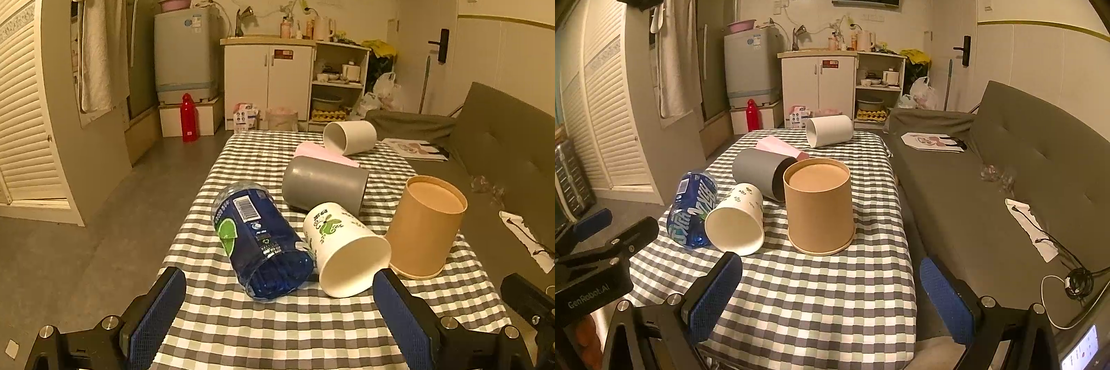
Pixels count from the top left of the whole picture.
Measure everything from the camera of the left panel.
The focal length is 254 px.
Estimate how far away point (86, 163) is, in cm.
99.9
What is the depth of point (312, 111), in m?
2.110
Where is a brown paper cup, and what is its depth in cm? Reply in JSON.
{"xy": [428, 226], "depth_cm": 21.3}
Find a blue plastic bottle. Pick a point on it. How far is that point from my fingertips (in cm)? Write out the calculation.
Where the fingertips would meet: pixel (278, 267), depth ≈ 13.1 cm
Blue plastic bottle: pixel (261, 241), depth ≈ 19.9 cm
Ahead = object depth - fingertip depth = 19.9 - 13.1 = 6.8 cm
Right of the fingertips ≈ -1.3 cm
Down from the fingertips ≈ -0.3 cm
Distance = sqrt(ahead^2 + right^2 + down^2) = sqrt(6.8^2 + (-1.3)^2 + (-0.3)^2) = 6.9 cm
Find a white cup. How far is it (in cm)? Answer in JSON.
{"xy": [350, 138], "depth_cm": 46.6}
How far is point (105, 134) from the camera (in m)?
1.152
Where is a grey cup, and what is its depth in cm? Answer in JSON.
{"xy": [323, 189], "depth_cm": 29.8}
